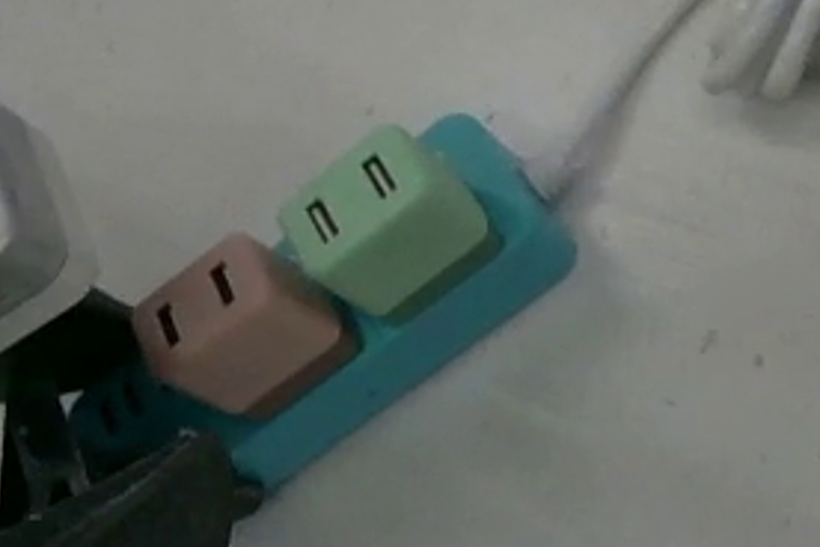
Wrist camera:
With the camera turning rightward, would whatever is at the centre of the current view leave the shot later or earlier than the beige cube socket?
later
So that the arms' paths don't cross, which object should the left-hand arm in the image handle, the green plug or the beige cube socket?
the beige cube socket
